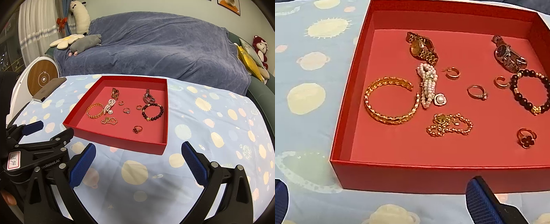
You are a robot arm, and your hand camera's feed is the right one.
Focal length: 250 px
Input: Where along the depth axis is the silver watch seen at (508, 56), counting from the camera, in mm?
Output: approx. 306 mm
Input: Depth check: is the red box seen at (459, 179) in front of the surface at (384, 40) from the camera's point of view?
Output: yes
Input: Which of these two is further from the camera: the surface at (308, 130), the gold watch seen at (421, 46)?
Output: the gold watch seen at (421, 46)
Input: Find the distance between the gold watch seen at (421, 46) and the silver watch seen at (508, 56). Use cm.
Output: approx. 11.2 cm
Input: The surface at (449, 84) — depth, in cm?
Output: approx. 28.5 cm
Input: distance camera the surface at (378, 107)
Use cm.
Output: approx. 25.8 cm
